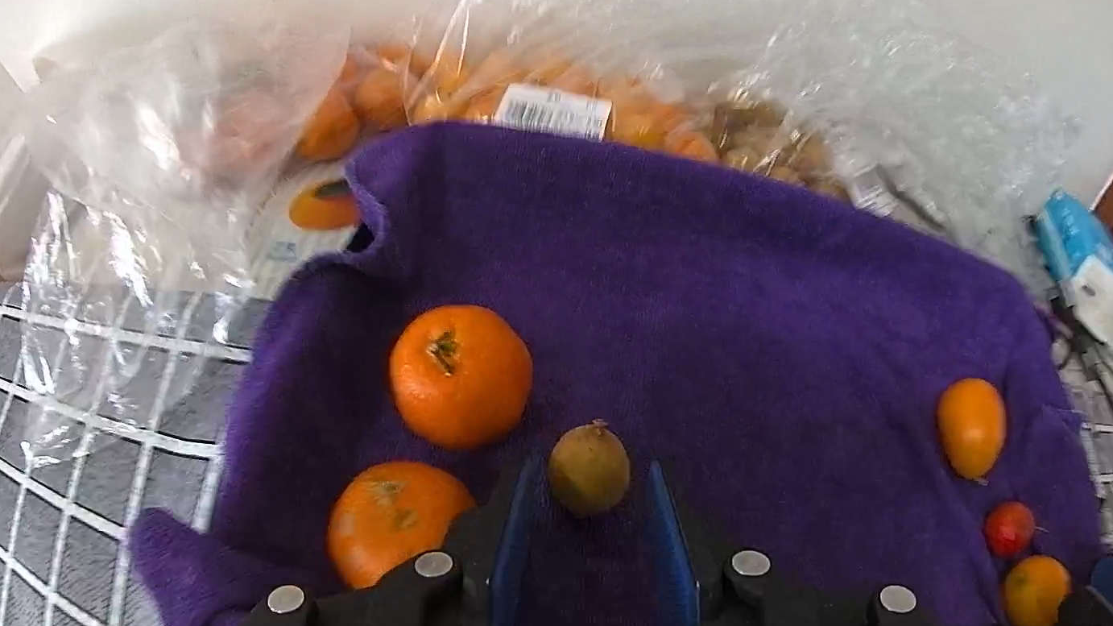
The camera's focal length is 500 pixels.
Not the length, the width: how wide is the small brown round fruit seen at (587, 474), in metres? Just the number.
0.023

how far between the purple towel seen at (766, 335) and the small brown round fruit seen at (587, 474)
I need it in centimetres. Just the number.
10.2

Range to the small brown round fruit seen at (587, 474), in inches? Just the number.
5.1

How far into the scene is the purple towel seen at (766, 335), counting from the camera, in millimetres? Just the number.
192

